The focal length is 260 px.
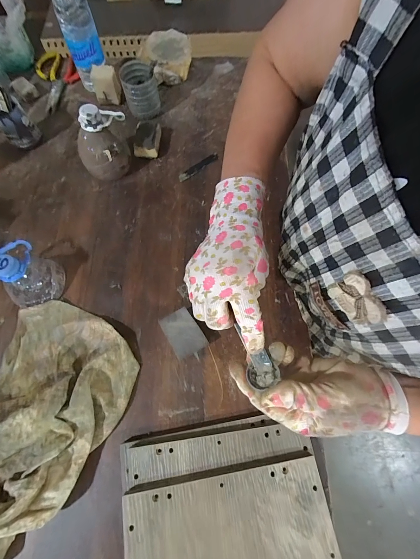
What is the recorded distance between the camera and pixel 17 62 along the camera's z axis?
0.582m

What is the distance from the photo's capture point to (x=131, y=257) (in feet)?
1.534

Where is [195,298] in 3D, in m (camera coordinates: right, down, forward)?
(-0.015, 0.019, 0.254)

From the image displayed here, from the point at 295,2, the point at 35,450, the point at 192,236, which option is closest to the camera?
the point at 295,2

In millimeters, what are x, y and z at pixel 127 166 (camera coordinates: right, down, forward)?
(-163, -224, 517)

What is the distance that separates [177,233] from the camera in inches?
19.20

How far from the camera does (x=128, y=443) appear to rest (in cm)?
35.6

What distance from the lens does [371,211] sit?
0.190 metres

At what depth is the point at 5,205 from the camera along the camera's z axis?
49.7cm

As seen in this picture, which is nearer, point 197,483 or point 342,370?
point 342,370

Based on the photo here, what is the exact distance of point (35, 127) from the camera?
1.711 ft

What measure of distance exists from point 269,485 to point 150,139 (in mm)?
605

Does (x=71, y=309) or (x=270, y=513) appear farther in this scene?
(x=71, y=309)

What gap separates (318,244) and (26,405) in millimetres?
425

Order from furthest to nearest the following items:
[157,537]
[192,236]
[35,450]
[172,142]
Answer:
[172,142] → [192,236] → [35,450] → [157,537]

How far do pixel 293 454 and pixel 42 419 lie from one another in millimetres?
325

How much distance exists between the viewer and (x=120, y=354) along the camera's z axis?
406 mm

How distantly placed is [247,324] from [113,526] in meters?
0.341

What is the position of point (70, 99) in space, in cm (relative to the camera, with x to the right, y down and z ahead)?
(-31.5, -40.7, 58.9)

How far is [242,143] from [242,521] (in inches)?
17.27

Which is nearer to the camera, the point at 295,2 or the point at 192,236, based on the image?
the point at 295,2

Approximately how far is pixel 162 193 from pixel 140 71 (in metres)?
0.258

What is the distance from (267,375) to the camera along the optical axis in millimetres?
248
